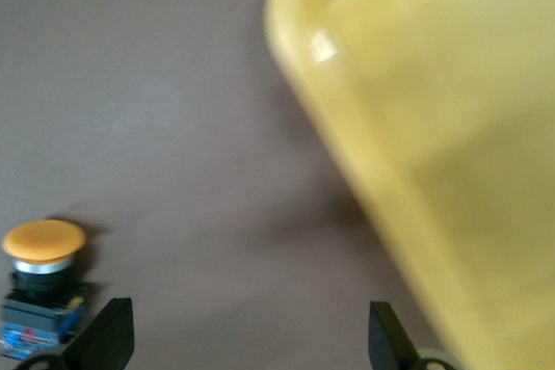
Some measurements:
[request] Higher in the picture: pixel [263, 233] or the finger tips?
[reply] Pixel [263, 233]
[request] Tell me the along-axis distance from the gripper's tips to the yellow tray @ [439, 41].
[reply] 5.6 cm
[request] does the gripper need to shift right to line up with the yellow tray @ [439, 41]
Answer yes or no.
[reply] Yes
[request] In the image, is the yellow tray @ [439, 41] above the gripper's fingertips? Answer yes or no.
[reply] Yes
